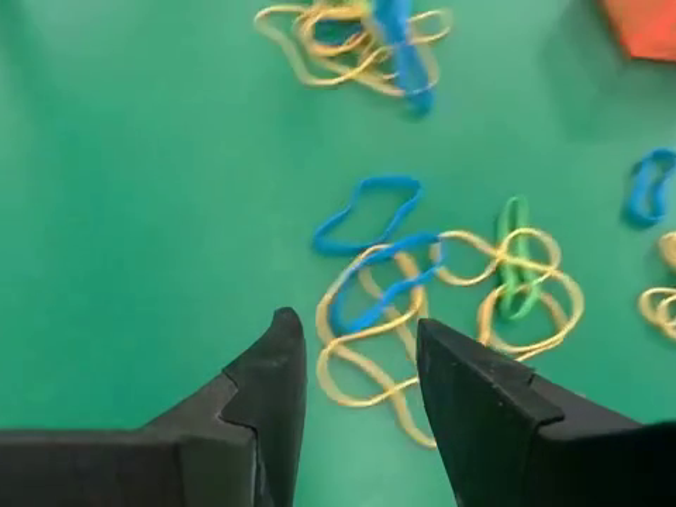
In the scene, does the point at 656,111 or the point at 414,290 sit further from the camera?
the point at 656,111

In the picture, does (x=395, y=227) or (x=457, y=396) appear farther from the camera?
(x=395, y=227)

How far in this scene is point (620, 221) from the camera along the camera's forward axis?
0.965ft

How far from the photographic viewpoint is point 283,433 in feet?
0.25

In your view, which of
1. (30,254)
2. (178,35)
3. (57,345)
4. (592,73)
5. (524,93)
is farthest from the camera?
(592,73)

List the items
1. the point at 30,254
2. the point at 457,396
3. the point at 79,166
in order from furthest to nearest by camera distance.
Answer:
1. the point at 79,166
2. the point at 30,254
3. the point at 457,396

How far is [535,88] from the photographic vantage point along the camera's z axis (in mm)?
355

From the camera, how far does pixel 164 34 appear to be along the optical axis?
31.9 centimetres

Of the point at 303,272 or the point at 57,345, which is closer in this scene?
the point at 57,345

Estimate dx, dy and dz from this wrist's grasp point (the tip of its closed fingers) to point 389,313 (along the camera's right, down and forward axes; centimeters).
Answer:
(1.9, 1.1, 12.0)

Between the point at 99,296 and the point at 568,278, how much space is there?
0.816 ft

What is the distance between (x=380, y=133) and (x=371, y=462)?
0.20 metres

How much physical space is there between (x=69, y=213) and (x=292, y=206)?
0.383 feet

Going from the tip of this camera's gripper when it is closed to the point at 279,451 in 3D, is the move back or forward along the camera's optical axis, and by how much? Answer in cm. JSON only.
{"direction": "back", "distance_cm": 3.7}

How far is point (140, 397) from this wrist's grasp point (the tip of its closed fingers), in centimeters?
13.0

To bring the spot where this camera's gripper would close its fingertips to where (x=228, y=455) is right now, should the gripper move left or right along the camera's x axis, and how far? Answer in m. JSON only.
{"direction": "left", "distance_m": 0.018}

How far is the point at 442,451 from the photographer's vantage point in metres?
0.09

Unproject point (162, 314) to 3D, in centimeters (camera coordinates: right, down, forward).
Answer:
(-8.3, 2.9, 21.2)

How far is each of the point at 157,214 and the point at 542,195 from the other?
0.767 ft

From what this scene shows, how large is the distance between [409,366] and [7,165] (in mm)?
238

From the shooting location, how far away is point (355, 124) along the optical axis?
30.2 centimetres

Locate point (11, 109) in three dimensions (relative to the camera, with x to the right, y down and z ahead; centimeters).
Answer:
(-19.4, -8.6, 26.3)

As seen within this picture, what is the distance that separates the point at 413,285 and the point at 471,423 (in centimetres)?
16.1

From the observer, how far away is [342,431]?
7.80 inches

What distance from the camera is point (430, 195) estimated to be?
280mm

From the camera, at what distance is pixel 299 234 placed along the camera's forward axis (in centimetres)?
24.9

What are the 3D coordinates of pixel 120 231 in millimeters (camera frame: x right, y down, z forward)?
(-112, -11, 231)
